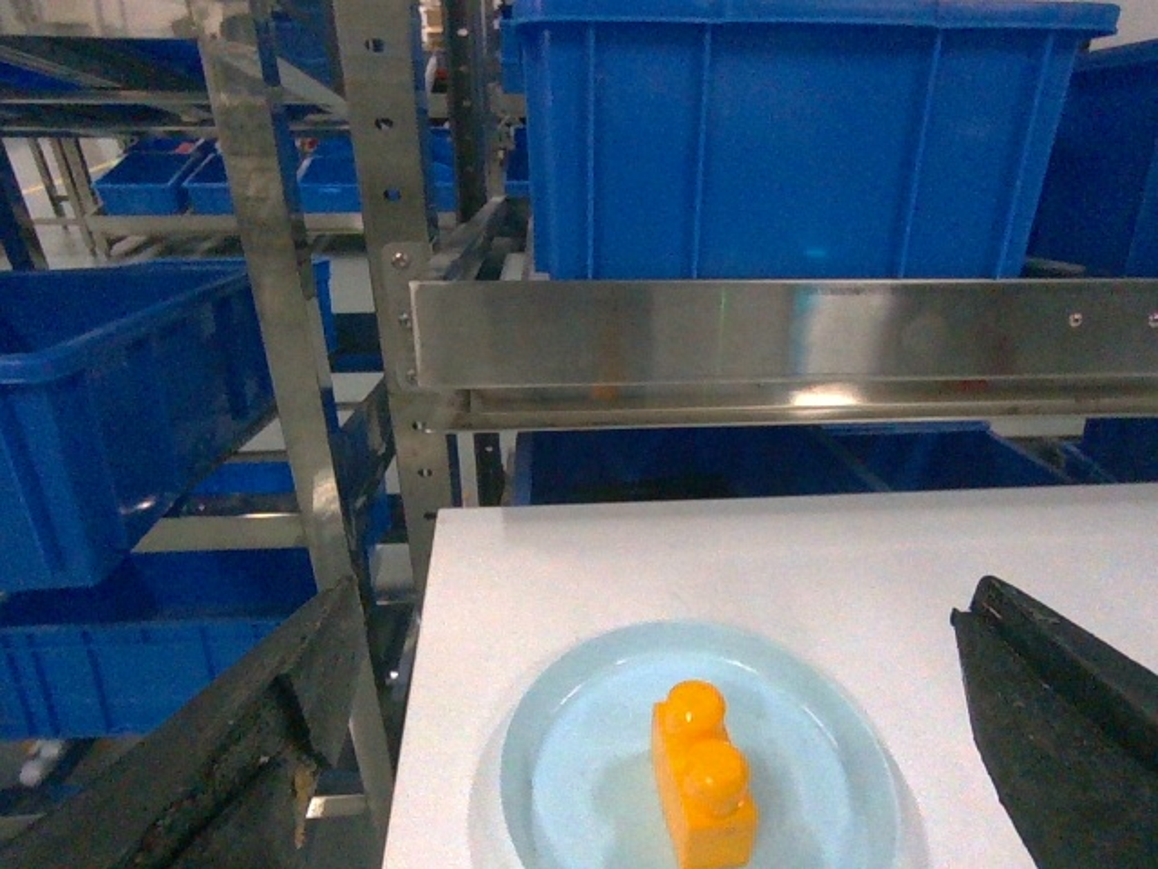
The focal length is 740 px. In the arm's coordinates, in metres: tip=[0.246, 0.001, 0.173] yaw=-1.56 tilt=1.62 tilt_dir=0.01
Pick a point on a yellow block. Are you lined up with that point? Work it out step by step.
Yellow block: pixel (702, 799)
Going straight down, the gripper lands: below the image
Error right in the image ~ 0.037 m
Error up in the image ~ 0.115 m
Image right, in the arm's axes = (cos(yaw), sin(yaw)) = (cos(-1.56), sin(-1.56)) = (0.011, -1.000)
Image up, in the arm's axes = (-sin(yaw), cos(yaw)) = (1.000, 0.011)
Move = error right * image right + error up * image up = 0.037 * (0.011, -1.000) + 0.115 * (1.000, 0.011) = (0.115, -0.036) m
New position = tip + move = (0.246, 0.001) + (0.115, -0.036) = (0.361, -0.035) m
Distance to move = sqrt(0.115**2 + (-0.036)**2) = 0.121 m
Lined up (within 0.02 m)? 0.121 >= 0.02, so no
